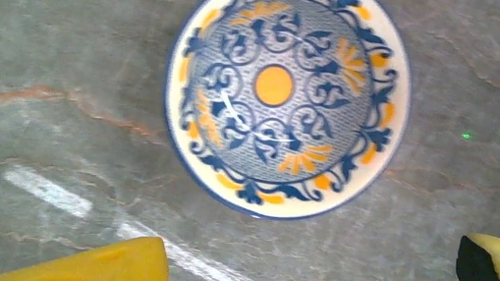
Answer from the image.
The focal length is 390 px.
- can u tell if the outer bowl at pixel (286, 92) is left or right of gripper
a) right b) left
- b
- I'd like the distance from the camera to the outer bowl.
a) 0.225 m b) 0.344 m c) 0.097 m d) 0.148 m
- a
